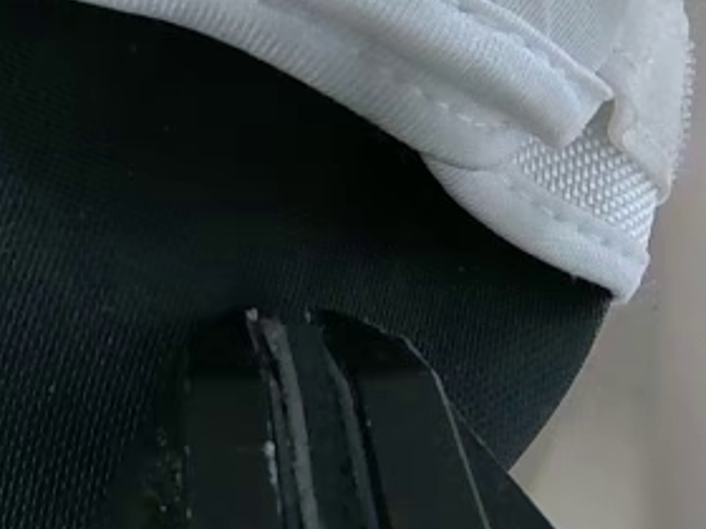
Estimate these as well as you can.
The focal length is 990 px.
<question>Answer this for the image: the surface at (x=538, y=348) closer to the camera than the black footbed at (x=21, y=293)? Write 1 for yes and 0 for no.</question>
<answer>0</answer>
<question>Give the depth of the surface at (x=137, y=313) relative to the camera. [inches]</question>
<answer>3.7 in</answer>
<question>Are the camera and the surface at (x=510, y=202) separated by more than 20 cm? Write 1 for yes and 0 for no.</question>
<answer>0</answer>
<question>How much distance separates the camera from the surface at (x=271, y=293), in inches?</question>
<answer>4.0 in</answer>
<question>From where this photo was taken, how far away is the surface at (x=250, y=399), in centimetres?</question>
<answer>7.1 cm</answer>
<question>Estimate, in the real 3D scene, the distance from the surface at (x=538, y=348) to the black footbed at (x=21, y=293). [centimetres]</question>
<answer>6.2 cm</answer>
